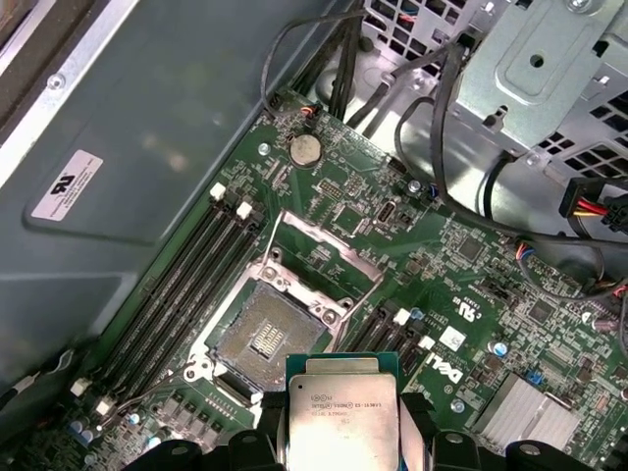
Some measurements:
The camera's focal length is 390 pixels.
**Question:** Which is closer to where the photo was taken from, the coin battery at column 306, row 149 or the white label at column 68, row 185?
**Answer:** The white label.

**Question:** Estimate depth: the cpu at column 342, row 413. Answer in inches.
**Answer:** The cpu at column 342, row 413 sits about 5.9 inches away.

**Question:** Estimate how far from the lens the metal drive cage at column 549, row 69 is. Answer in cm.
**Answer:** 16.7 centimeters from the camera.

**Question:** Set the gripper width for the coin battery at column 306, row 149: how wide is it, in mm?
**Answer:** roughly 21 millimeters

